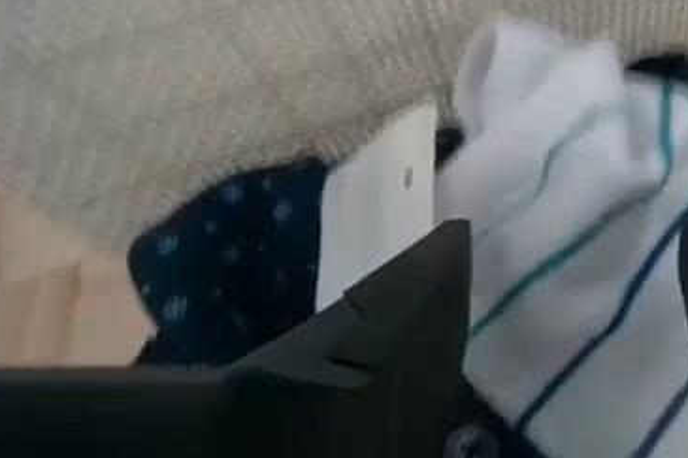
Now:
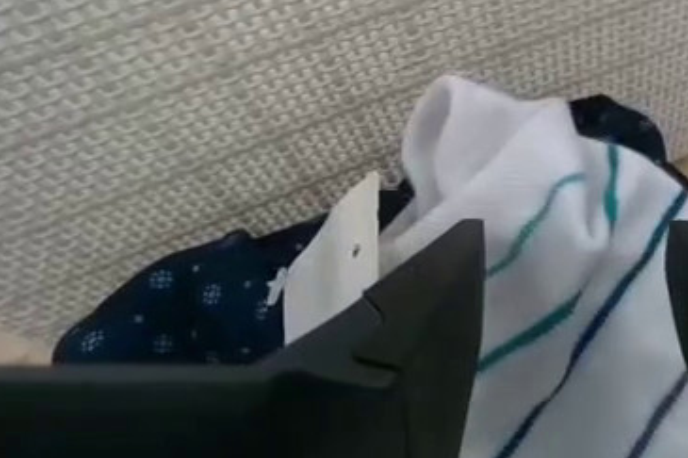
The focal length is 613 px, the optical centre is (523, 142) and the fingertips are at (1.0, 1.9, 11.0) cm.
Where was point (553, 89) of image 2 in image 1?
[630, 41]
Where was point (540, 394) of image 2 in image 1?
[593, 329]
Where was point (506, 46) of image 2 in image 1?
out of view
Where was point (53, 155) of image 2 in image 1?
[137, 55]
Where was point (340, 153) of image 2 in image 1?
[411, 79]
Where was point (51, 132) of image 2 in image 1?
[138, 32]
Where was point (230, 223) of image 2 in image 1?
[298, 141]
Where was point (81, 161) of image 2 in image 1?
[163, 63]
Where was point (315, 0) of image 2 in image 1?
out of view
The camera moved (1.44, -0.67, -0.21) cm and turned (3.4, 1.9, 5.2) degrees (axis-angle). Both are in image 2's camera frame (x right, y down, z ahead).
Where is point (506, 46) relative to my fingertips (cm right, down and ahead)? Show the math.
In image 1: out of view, so can't triangulate
Estimated depth ≈ 17.7 cm
Right of the camera = (x - centre x) · depth / focal length = (506 - 523) · 17.7 / 613 = -0.5 cm
Down from the camera = (y - centre y) · depth / focal length = (46 - 142) · 17.7 / 613 = -2.8 cm
Offset = (right, down, depth) - fingertips = (-0.5, -2.8, 17.7) - (1.0, 1.9, 11.0) = (-1.5, -4.7, 6.7) cm
Between the fingers? no
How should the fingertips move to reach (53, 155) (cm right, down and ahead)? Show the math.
In image 1: (137, 55)
Lens distortion: small
Without the rotation = (137, 55) rotated by (-3.4, -1.9, -5.2) degrees = (105, 127)
Parallax in x = 105 - 53 = 52 px
Pixels from centre = 105 - 523 = -418 px
Depth = (focal length · move right - pixels from centre · move ahead) / parallax = (613 · 1.44 - (-418) · (-0.21)) / 52 = (882.72 - 87.78) / 52 = 794.94 / 52 = 15.3 cm
Right of the camera ≈ -11.9 cm
Down from the camera ≈ 0.3 cm
Offset = (right, down, depth) - fingertips = (-11.9, 0.3, 15.3) - (1.0, 1.9, 11.0) = (-12.9, -1.6, 4.3) cm
Between the fingers? no
